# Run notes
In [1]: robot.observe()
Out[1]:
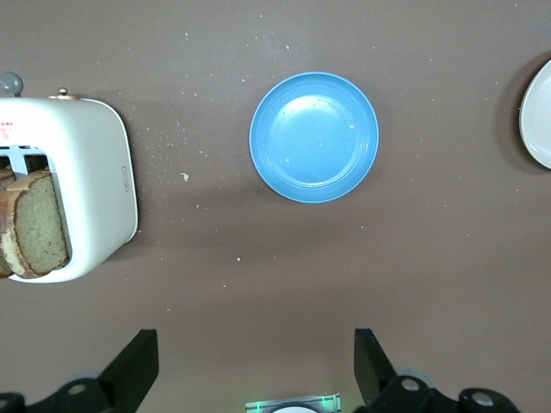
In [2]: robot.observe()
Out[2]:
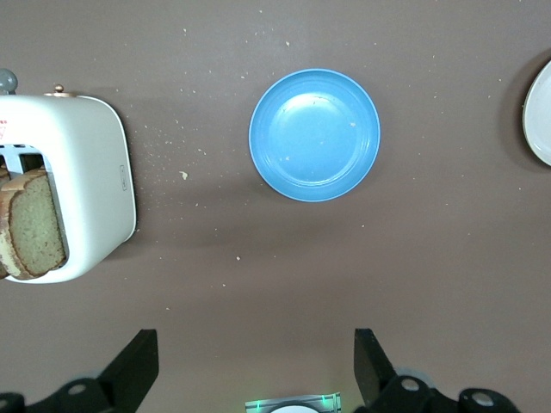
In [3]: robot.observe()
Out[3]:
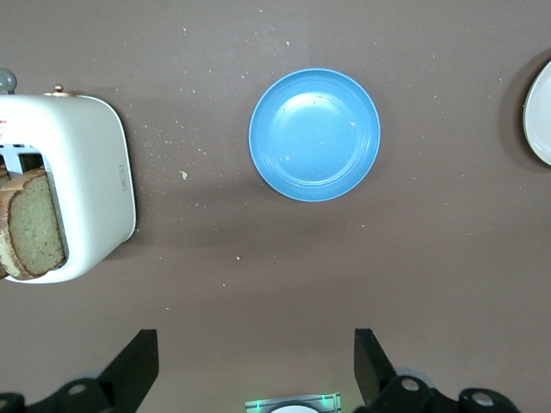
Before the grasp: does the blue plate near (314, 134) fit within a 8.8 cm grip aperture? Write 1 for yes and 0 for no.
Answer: 0
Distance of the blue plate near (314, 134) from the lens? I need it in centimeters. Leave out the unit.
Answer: 51.9
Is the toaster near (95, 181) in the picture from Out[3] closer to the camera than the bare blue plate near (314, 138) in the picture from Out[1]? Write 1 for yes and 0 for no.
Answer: 1
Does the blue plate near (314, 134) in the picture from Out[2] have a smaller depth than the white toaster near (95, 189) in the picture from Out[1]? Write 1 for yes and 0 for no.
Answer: 0
